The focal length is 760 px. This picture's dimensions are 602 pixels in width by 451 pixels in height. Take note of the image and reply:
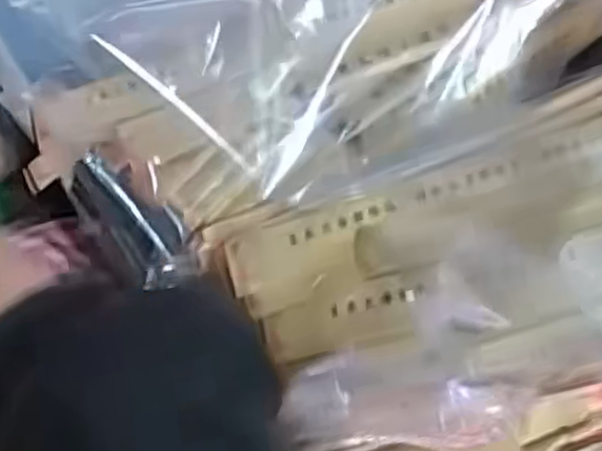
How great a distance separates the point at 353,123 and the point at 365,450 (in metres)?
0.21

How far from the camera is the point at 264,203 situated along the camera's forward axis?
37.9 cm

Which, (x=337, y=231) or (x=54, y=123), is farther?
(x=54, y=123)

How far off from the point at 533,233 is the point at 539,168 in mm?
32

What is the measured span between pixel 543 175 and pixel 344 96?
111 mm

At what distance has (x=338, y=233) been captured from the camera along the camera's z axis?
14.14 inches

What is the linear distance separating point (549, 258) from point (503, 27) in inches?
5.32

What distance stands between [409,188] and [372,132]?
0.152 feet

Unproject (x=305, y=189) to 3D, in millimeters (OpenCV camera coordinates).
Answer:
(2, -18, 380)

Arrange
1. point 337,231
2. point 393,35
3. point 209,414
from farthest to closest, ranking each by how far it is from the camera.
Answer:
1. point 393,35
2. point 337,231
3. point 209,414

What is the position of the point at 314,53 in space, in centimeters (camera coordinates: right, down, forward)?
(0.7, -9.1, 39.7)

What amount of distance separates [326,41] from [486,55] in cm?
8.7

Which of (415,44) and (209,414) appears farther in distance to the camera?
(415,44)

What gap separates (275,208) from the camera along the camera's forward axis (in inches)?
14.77

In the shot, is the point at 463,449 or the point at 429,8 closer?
the point at 463,449

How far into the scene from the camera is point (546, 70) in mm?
410

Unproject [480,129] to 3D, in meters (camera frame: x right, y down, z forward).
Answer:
(0.090, -0.048, 0.376)

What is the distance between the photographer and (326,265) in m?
0.35

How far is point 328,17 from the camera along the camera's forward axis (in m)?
0.41

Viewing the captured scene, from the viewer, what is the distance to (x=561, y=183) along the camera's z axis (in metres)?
0.36

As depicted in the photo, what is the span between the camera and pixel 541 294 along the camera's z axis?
1.144 ft

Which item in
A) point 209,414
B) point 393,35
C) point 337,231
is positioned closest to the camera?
point 209,414

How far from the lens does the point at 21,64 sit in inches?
19.24
